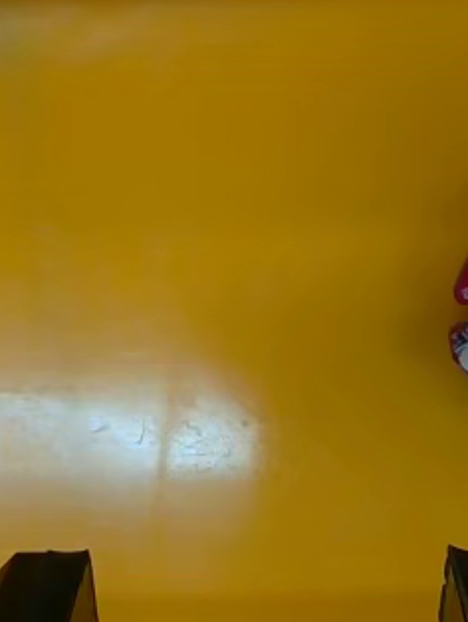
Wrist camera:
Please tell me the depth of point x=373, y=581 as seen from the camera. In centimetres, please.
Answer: approximately 29.4 cm
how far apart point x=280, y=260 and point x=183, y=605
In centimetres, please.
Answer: approximately 14.5 cm
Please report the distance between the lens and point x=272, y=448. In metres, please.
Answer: approximately 0.268 m
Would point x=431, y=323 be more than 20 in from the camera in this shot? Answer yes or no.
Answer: no
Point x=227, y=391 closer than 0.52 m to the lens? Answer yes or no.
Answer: yes
